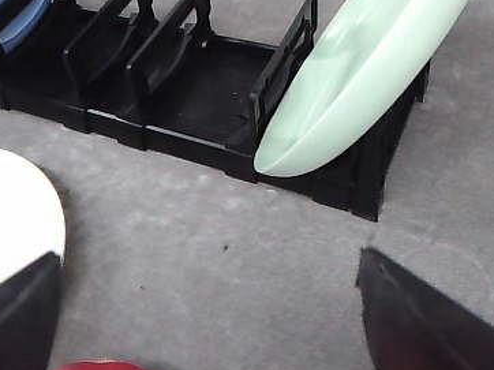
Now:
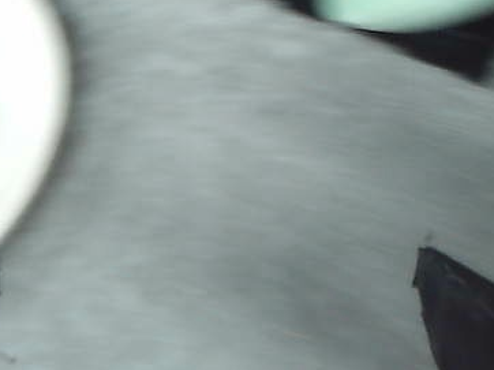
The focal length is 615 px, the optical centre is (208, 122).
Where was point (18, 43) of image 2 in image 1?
[29, 211]
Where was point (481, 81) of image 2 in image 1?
[368, 217]
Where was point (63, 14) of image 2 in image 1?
[60, 190]
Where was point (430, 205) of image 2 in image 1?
[343, 304]
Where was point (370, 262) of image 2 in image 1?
[305, 350]
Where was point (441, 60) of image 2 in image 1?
[339, 202]
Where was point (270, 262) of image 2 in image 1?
[231, 359]
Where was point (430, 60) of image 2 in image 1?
[332, 203]
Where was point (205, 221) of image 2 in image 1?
[179, 333]
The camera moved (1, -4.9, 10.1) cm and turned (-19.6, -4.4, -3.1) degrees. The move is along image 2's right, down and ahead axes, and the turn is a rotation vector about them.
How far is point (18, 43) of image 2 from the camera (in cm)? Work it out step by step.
In image 1: (29, 211)
Lens distortion: small
With the camera's turn undone = (29, 211) rotated by (19.6, 4.4, 3.1) degrees = (79, -10)
Parallax in x = 79 - 18 = 61 px
Pixels from centre = 79 - 208 = -129 px
Depth = (focal length · move right - pixels from centre · move ahead) / parallax = (615 · 1 - (-129) · 10.1) / 61 = (615 - (-1302.9)) / 61 = 1917.9 / 61 = 31.4 cm
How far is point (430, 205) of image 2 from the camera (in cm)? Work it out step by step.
In image 1: (343, 304)
Lens distortion: small
With the camera's turn undone = (343, 304) rotated by (19.6, 4.4, 3.1) degrees = (383, 98)
Parallax in y = 98 - 205 = -107 px
Pixels from centre = 98 - 122 = -24 px
Depth = (focal length · move down - pixels from centre · move ahead) / parallax = (615 · (-4.9) - (-24) · 10.1) / (-107) = (-3013.5 - (-242.4)) / (-107) = -2771.1 / (-107) = 25.9 cm
